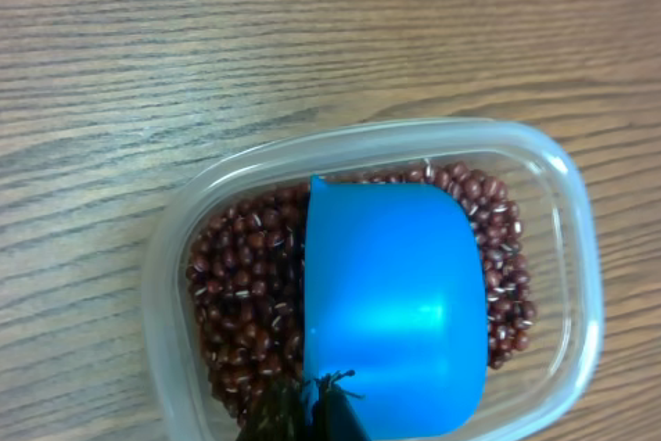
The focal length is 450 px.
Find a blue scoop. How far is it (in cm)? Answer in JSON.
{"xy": [397, 319], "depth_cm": 10.9}
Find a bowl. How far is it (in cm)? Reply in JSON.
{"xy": [527, 167], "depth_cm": 16.4}
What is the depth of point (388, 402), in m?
0.112
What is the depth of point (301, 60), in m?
0.206
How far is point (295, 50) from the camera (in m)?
0.205
